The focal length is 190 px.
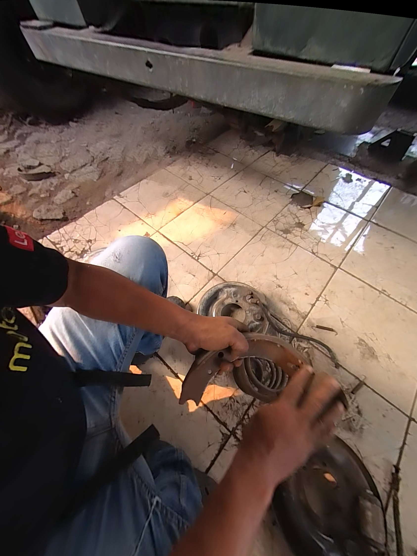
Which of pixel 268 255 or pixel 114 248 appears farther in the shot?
pixel 268 255

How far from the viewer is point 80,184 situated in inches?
44.74

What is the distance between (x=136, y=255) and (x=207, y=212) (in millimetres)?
797

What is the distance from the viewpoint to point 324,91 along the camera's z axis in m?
0.448

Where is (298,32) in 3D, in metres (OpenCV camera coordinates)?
(0.215, -0.583, 0.444)

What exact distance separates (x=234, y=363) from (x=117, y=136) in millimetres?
1734

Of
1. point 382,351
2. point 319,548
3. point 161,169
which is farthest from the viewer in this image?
point 161,169

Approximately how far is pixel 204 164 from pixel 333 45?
0.931 metres

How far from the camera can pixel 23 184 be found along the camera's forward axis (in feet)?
3.594

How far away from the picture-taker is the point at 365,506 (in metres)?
0.444

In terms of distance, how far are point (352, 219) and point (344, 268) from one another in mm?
368

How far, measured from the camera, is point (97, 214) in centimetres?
102.9

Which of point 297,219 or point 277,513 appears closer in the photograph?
point 277,513

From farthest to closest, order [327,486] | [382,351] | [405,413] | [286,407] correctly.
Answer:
[382,351], [405,413], [327,486], [286,407]

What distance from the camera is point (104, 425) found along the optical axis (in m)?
0.318

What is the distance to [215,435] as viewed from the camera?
0.576 metres

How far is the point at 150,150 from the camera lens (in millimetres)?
1332

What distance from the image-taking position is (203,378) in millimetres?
291

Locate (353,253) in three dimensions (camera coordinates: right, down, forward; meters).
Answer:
(0.692, -0.115, 0.895)

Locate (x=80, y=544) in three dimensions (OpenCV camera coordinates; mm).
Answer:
(-156, 324, 228)

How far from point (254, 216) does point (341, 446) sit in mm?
983

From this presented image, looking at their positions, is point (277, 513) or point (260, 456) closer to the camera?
point (260, 456)

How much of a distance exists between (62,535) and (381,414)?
825 mm
